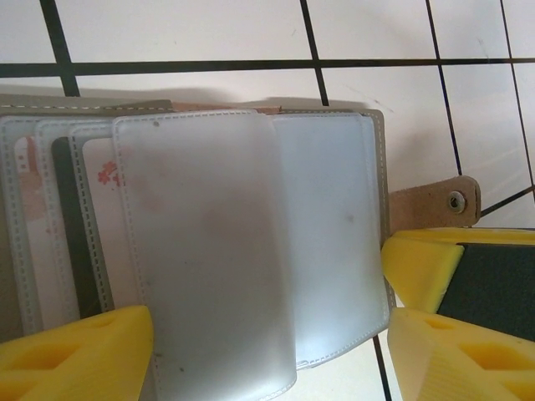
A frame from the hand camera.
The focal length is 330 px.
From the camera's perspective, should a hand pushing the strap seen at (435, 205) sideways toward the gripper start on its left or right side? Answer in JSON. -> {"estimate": "right"}
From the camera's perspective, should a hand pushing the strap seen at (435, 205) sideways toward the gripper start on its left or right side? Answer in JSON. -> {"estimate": "right"}
